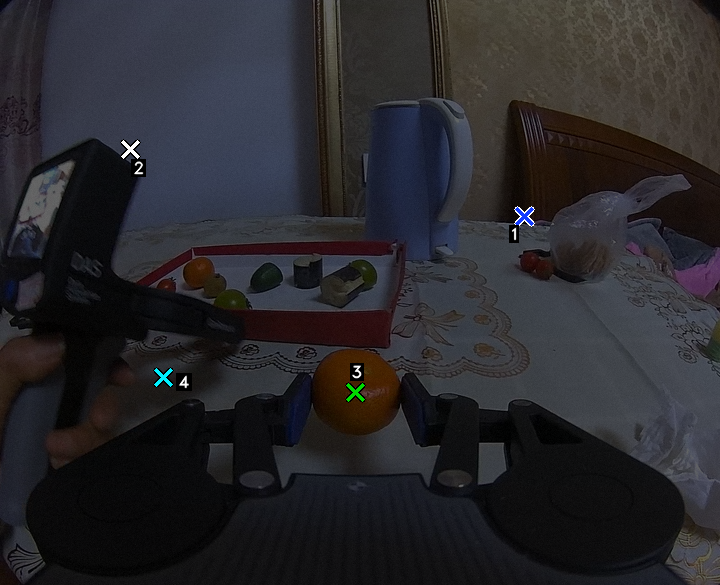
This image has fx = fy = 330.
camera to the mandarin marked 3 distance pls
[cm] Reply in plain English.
It's roughly 12.5 centimeters from the lens.
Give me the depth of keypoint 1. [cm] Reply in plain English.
The camera is 97.2 centimeters from keypoint 1.
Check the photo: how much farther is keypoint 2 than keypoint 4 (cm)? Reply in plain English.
About 69.2 centimeters.
